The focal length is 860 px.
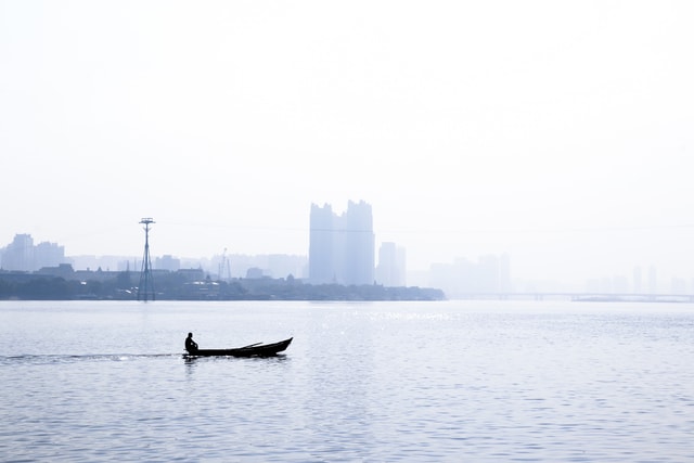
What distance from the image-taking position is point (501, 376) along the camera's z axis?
5962 cm

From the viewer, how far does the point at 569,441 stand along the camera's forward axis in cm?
3362

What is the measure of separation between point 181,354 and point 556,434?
4778cm

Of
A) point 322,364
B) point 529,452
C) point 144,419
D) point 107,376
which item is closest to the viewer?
point 529,452

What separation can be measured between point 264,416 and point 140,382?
59.3ft

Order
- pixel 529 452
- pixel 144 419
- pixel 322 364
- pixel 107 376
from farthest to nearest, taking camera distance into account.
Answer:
pixel 322 364, pixel 107 376, pixel 144 419, pixel 529 452

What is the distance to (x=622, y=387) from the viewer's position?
53.2 m

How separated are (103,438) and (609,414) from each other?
23.2 metres

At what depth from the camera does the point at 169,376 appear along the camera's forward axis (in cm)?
5925

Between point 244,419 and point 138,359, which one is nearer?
point 244,419

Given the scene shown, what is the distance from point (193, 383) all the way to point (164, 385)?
6.79ft

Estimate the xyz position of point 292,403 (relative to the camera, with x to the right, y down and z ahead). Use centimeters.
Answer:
(-288, 908, 4525)

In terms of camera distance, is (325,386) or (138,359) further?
(138,359)

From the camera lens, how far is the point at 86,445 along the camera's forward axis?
32375 mm

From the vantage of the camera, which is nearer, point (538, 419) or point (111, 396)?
point (538, 419)

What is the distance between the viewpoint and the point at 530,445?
3288 cm

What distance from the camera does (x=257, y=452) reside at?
3108 cm

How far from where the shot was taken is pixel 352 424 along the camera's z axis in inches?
1501

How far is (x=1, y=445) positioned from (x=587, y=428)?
23.7m

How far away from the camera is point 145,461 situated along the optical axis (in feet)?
96.1

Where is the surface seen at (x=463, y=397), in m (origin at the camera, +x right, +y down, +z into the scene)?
(6.45, 9.18, 47.53)

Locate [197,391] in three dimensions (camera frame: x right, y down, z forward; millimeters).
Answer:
(-8723, 9389, 50250)

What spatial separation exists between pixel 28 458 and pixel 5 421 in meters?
9.35
